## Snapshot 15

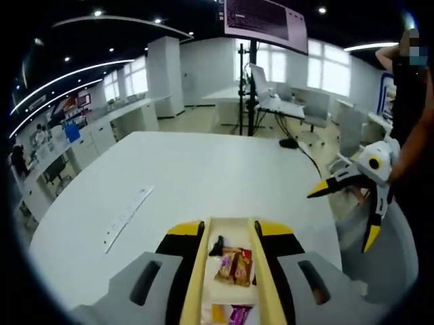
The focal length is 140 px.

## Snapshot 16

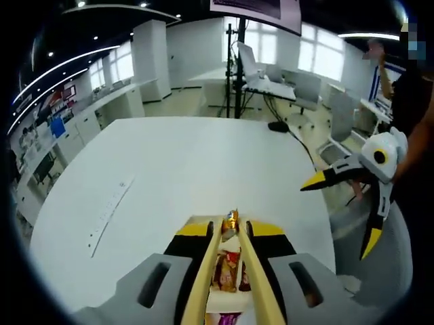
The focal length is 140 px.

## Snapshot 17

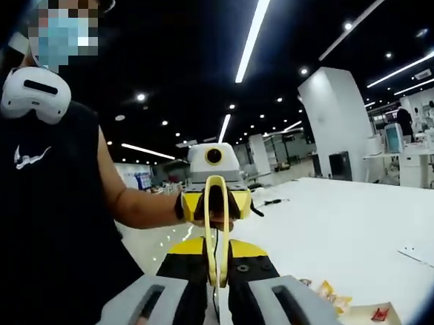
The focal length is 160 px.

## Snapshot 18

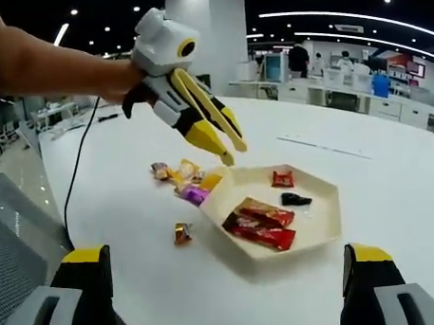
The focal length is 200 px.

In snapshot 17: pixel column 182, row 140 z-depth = 5.51 meters
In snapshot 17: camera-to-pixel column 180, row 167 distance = 5.46 meters
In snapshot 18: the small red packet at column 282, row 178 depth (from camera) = 0.35 meters
